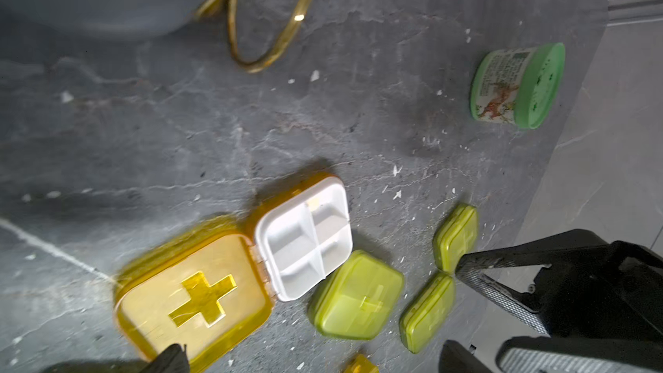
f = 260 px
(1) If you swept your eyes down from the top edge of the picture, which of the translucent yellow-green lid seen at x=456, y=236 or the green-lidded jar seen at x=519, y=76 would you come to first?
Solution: The green-lidded jar
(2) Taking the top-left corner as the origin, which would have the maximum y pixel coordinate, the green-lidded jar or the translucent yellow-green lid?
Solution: The translucent yellow-green lid
